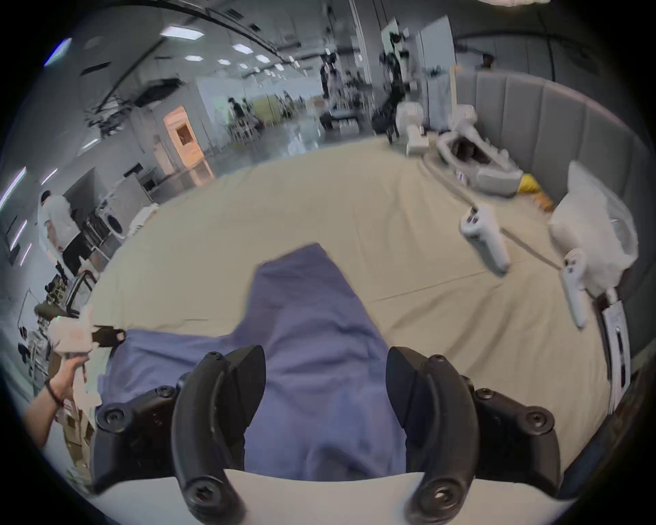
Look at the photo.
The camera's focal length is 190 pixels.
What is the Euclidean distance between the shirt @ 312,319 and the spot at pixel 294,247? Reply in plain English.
In the real scene, the shirt @ 312,319 and the spot at pixel 294,247 are separated by 14.9 cm, point to point.
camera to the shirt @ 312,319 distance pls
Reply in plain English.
In this image, the depth of the shirt @ 312,319 is roughly 23.9 cm.
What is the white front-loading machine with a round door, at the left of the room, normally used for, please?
Washing or drying clothes
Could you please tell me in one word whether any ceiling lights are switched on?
Yes
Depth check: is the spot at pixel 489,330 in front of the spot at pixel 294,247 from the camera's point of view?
yes
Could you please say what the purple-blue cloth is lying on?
A cream-covered bed
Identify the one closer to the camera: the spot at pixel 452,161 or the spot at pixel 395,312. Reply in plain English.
For the spot at pixel 452,161 versus the spot at pixel 395,312, closer to the camera is the spot at pixel 395,312.
